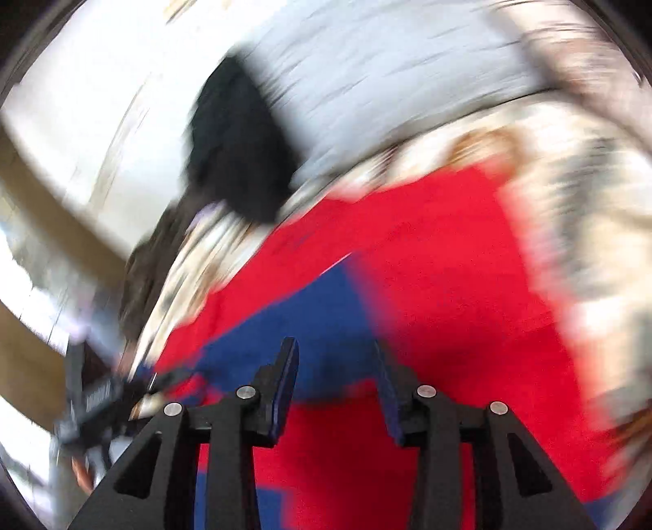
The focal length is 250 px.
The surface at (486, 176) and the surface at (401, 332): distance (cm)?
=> 15.6cm
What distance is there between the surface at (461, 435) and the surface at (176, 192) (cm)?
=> 111.2cm
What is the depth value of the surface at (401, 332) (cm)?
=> 15.3cm
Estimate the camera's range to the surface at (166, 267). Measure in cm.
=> 60.3cm
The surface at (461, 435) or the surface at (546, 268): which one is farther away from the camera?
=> the surface at (546, 268)
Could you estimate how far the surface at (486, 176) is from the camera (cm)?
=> 17.7cm
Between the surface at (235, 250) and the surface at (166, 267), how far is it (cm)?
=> 34.2cm
